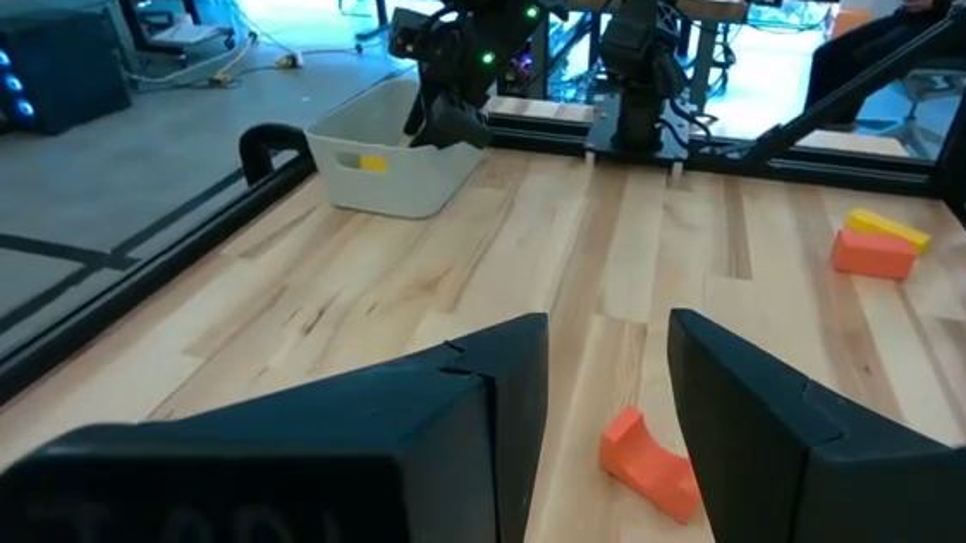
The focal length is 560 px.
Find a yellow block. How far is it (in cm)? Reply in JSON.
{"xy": [865, 222], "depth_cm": 56.1}
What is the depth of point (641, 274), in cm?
50.8
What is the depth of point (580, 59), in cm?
287.2
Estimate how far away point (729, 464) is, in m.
0.076
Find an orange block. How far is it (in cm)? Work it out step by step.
Pixel: (655, 473)
Endpoints: (632, 489), (669, 453)
Size in the image = sqrt((669 - 632)^2 + (489 - 453)^2) = 52 px
True size ≈ 3.0 cm
Distance from the camera = focal length * true size / size in the image = 560 * 3.0 / 52 = 32.3 cm
